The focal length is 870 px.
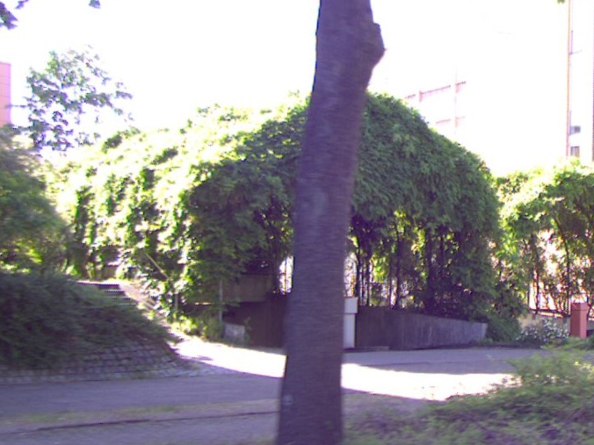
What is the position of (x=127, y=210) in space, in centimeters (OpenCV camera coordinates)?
(-399, -25, 2160)

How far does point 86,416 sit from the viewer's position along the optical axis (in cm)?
860

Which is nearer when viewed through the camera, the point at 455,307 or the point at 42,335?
the point at 42,335

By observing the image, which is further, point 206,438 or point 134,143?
point 134,143

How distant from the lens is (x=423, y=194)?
70.9ft

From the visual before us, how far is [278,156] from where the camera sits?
1899cm

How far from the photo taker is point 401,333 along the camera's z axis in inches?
1010

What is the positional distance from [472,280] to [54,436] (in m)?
16.9

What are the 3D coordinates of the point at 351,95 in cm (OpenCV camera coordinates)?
(31, -66, 483)

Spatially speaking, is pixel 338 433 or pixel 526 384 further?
pixel 526 384

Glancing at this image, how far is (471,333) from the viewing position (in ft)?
76.0

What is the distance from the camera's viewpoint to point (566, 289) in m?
31.1

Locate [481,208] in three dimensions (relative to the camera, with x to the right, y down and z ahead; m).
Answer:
(4.72, -0.34, 22.02)

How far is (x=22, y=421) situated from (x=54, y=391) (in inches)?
84.0

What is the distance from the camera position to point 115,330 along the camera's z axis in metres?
12.8

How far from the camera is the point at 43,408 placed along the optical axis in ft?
29.8

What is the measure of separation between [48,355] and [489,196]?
13.9 metres

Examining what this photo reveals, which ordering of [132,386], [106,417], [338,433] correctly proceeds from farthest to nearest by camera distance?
[132,386], [106,417], [338,433]

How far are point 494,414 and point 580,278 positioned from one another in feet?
98.6

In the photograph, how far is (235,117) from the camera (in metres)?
21.2

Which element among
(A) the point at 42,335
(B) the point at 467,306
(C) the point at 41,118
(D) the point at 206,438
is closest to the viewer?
(D) the point at 206,438

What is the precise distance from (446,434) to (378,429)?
25.0 inches

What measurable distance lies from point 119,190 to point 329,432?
17.0 m
